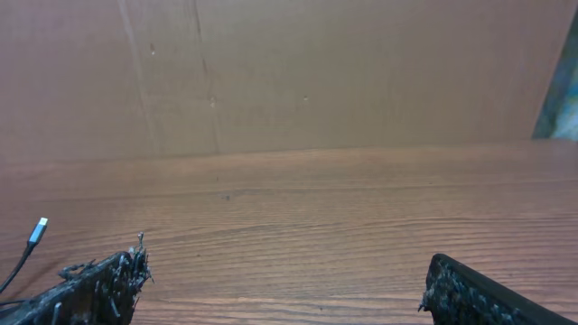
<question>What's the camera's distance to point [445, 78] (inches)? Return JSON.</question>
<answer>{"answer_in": 22.4}</answer>
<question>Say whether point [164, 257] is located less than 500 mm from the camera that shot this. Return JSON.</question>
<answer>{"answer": true}</answer>
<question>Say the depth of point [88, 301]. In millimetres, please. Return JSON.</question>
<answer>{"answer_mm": 70}</answer>
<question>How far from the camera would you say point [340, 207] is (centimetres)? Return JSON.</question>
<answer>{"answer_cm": 43.6}</answer>
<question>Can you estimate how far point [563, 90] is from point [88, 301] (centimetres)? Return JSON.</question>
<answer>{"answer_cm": 79.0}</answer>
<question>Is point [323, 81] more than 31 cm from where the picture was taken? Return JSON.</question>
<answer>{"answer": true}</answer>
